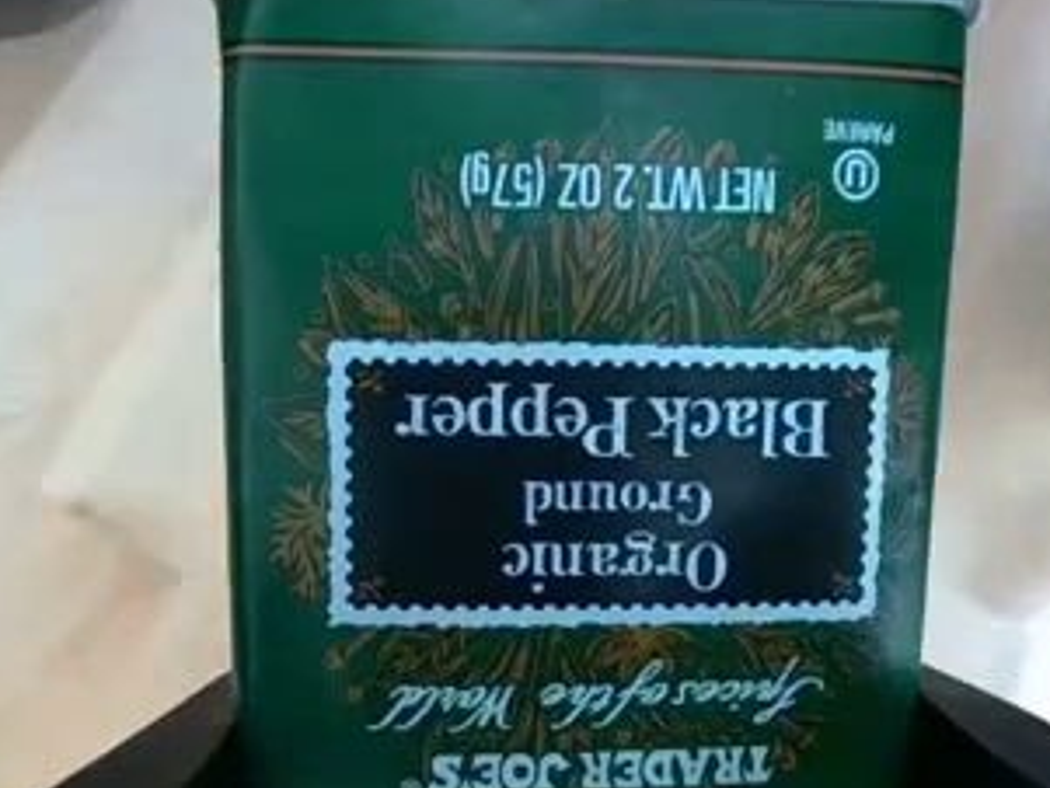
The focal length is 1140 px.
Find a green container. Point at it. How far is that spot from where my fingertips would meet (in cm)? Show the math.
Where the fingertips would meet: pixel (591, 732), depth: about 10.9 cm
Green container: pixel (594, 165), depth: about 8.1 cm
Forward = object depth - fingertip depth = 8.1 - 10.9 = -2.8 cm
Right of the fingertips: about -0.2 cm
Down from the fingertips: about -4.5 cm
Distance = sqrt(forward^2 + right^2 + down^2) = sqrt((-2.8)^2 + (-0.2)^2 + (-4.5)^2) = 5.3 cm
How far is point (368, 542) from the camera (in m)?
0.08
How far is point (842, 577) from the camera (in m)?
0.09
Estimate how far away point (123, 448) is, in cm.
29.0
